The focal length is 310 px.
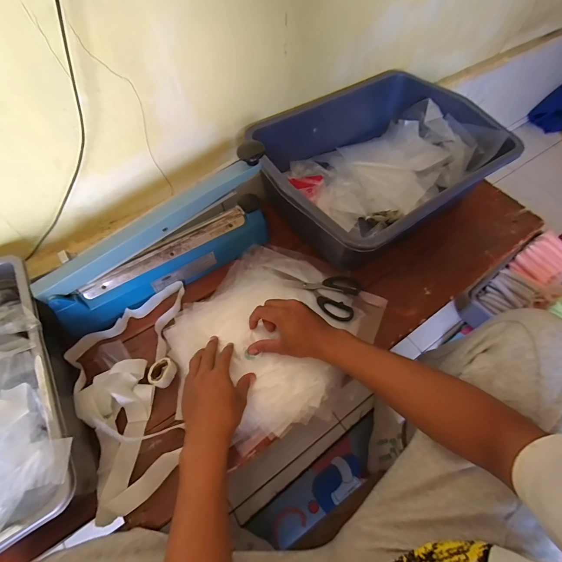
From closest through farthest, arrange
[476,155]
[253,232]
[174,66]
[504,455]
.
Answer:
[504,455], [174,66], [253,232], [476,155]

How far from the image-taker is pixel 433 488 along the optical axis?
1.456 ft

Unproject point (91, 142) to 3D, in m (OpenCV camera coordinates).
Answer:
(-0.305, -0.223, 0.505)

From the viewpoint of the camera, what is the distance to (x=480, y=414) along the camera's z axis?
37.0cm

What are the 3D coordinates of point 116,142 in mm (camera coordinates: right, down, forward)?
(-277, -233, 530)

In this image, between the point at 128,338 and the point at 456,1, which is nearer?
the point at 128,338

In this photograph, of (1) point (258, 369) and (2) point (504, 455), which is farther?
(1) point (258, 369)

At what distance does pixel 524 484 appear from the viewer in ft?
0.979

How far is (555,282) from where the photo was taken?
2.876 feet

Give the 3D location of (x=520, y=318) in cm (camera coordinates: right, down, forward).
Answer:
(33.4, 5.2, 43.7)

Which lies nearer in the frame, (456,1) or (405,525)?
(405,525)

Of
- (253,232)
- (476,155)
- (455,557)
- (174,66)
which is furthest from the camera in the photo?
(476,155)

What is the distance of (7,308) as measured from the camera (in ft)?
1.433

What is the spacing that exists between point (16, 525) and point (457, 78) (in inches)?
55.95

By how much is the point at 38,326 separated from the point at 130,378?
0.146 meters

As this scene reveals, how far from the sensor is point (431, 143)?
0.774m

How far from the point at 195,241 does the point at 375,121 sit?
591 mm

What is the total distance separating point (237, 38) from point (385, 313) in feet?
1.803

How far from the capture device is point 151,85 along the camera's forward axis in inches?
19.66

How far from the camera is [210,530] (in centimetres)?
33.7

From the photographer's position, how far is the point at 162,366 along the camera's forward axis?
1.628 ft

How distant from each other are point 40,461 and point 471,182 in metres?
0.813

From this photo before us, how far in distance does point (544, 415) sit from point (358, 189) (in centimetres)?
52.0
